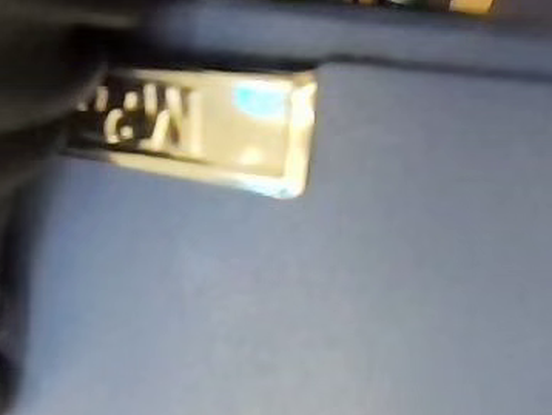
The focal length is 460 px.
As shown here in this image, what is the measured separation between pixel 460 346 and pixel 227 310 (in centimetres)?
5.4

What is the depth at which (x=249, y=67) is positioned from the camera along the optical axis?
100mm

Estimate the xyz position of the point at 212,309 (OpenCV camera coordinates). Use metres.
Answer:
(-0.016, 0.026, 0.115)

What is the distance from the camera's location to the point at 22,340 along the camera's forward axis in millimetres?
125

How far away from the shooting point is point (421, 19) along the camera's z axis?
0.092m

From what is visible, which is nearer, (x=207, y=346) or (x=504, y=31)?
(x=504, y=31)

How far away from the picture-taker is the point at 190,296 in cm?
11.5

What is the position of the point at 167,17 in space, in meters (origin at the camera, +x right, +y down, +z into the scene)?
(-0.022, -0.039, 0.098)

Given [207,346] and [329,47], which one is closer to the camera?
[329,47]

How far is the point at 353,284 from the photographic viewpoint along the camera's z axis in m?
0.104

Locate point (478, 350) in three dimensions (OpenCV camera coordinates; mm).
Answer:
(43, 31, 101)

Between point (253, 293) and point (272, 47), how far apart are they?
0.056 m

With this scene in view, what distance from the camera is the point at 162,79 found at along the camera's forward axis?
103mm

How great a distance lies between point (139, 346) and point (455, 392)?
8.0 cm

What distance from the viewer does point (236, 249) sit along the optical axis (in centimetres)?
11.0

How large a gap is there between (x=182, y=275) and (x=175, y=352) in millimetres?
23

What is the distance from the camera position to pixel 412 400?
10.8 cm

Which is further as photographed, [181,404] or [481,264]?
[181,404]

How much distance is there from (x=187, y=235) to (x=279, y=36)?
1.90 inches

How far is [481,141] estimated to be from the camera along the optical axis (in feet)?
0.306

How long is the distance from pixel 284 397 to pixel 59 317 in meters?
0.066
